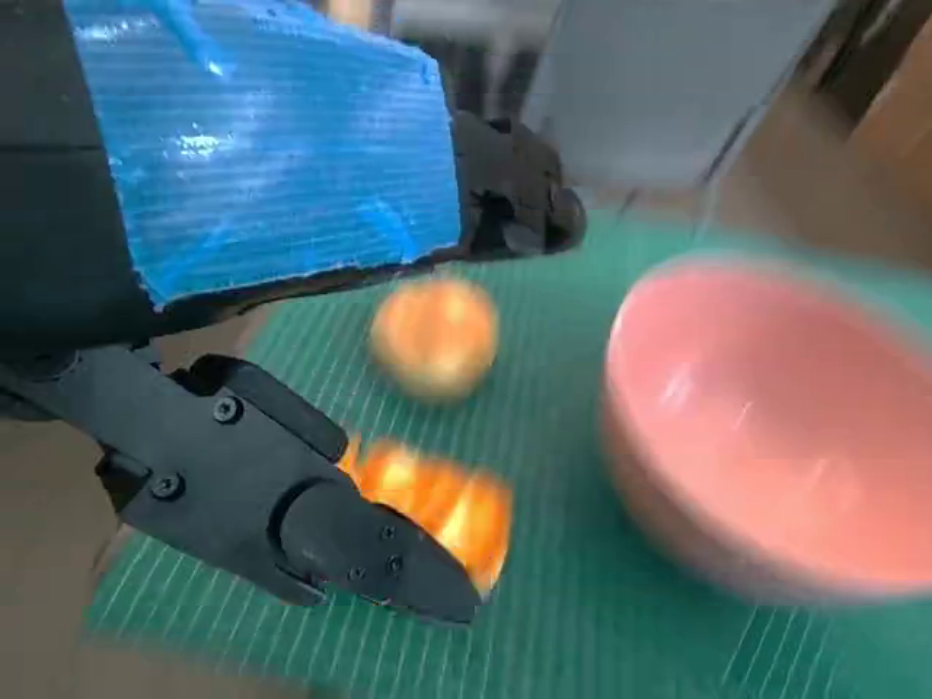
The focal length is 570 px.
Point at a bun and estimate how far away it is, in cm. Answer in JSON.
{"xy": [433, 335], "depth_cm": 33.1}
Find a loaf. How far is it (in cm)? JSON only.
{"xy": [439, 503], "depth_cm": 26.2}
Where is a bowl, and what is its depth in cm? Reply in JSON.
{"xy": [772, 439], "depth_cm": 34.7}
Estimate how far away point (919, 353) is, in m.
0.30
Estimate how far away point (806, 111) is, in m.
2.11
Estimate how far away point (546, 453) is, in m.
0.34
